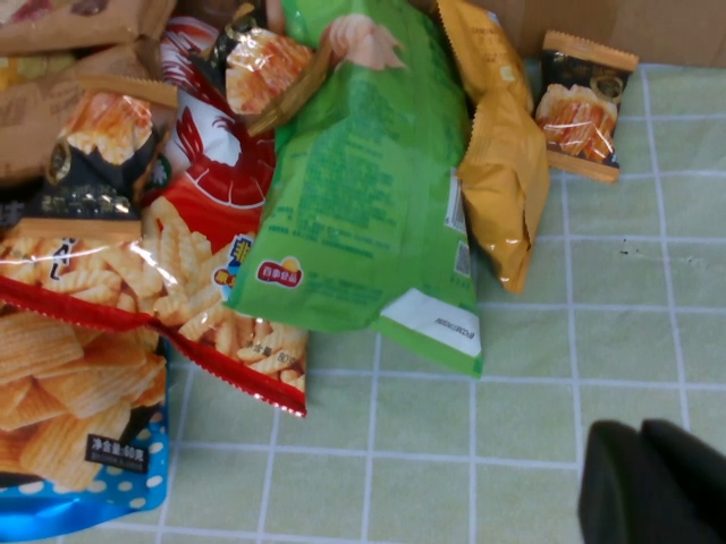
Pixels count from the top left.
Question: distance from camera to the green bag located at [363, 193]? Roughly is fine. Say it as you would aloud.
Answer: two hundred ninety-eight millimetres

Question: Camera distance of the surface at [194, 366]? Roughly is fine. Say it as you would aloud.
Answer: three hundred seventy-three millimetres

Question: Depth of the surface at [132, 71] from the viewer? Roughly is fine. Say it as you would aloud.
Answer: three hundred thirty-eight millimetres

